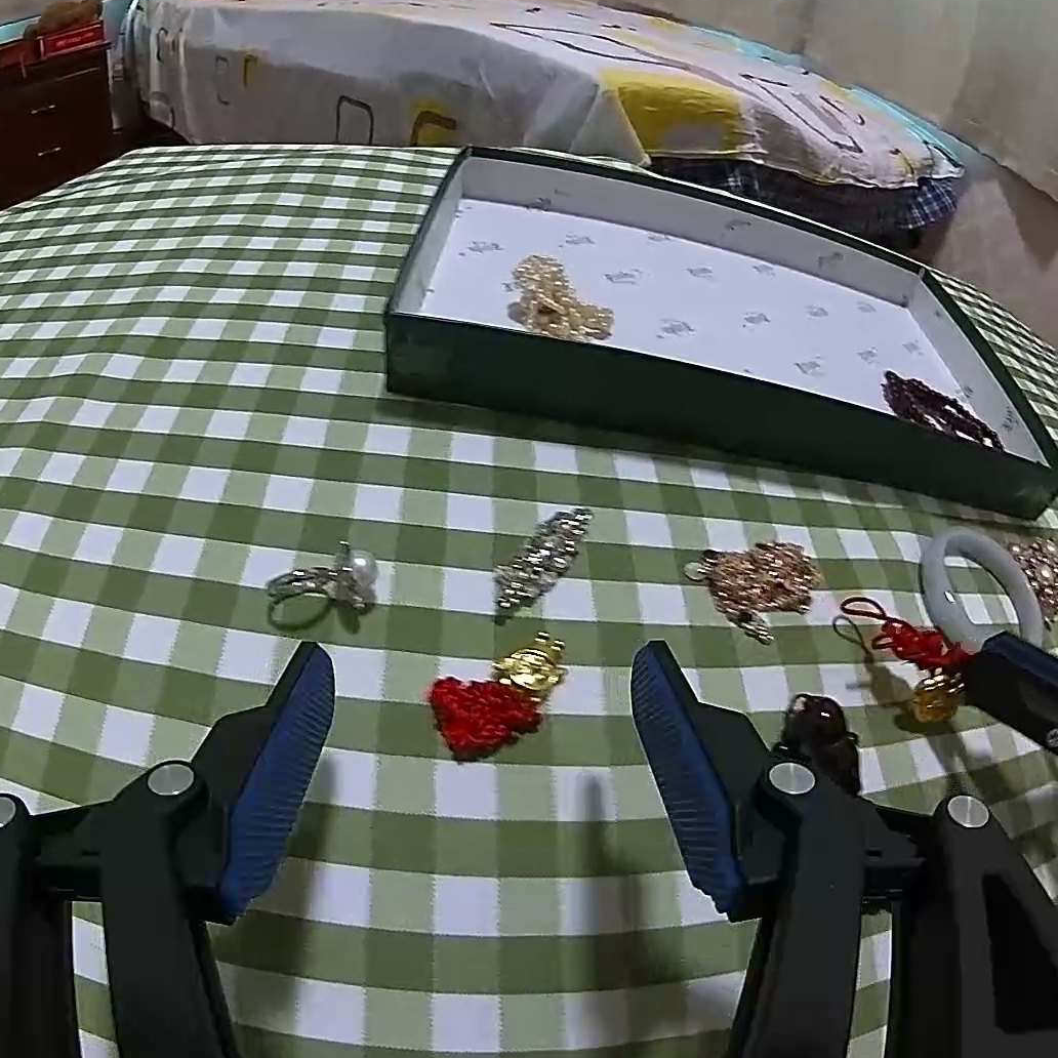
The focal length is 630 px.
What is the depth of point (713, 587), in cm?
18.4
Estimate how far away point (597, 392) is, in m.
0.21
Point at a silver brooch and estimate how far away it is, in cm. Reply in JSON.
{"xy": [548, 552], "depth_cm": 18.5}
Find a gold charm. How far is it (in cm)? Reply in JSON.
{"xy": [548, 307], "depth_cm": 25.2}
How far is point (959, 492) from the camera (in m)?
0.23
